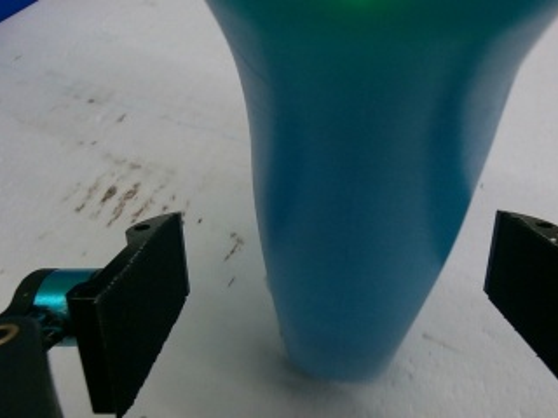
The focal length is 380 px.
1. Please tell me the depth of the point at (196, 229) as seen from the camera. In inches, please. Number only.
7.4
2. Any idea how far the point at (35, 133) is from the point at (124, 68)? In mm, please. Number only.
74
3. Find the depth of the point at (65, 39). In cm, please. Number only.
30.2
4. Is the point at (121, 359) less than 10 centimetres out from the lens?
Yes
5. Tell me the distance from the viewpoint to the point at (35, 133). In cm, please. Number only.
24.1
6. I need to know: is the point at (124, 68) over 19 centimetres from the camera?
Yes
